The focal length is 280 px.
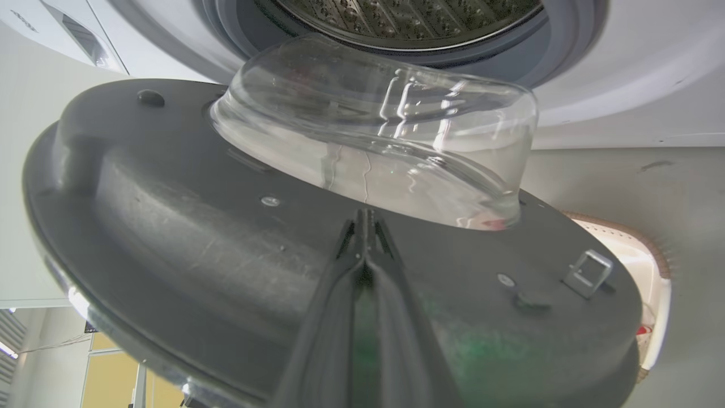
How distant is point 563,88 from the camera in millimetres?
290

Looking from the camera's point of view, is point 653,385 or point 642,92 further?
point 653,385

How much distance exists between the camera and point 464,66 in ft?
1.207

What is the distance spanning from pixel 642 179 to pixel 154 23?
28.62 inches

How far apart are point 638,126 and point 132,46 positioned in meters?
0.590

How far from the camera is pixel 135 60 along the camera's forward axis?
314 mm

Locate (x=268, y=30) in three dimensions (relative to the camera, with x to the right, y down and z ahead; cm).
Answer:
(-11.8, -22.4, 35.9)

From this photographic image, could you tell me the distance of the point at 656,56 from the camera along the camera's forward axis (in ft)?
0.650

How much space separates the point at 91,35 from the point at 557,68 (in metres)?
0.450

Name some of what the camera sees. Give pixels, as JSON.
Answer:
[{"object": "perforated steel drum", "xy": [408, 17]}]

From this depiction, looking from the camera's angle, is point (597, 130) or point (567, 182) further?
point (567, 182)

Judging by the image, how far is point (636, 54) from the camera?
8.22 inches

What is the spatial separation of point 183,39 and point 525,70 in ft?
1.168

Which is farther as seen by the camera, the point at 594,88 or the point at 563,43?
the point at 594,88

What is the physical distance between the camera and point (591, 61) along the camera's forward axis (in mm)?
237

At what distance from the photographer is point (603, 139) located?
399mm

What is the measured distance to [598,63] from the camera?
23.6 cm

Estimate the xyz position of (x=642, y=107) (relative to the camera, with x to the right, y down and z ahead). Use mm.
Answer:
(295, -100, 277)
